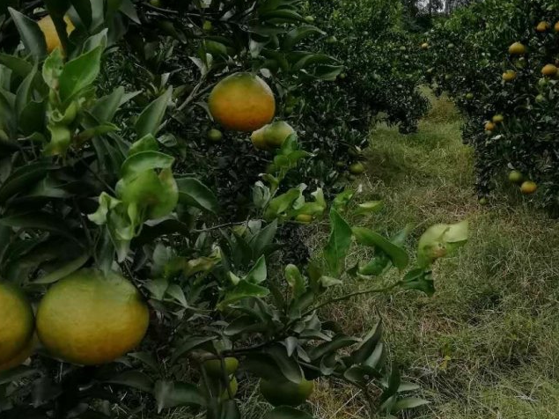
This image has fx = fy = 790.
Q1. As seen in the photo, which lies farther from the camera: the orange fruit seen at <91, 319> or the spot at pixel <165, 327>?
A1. the spot at pixel <165, 327>

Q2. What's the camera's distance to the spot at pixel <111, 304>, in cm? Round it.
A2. 54 centimeters

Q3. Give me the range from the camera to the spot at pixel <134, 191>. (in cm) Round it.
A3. 48 centimeters

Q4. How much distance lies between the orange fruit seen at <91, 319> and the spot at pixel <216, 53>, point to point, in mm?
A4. 398 millimeters

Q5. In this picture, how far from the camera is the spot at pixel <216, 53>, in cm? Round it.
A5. 85 centimeters

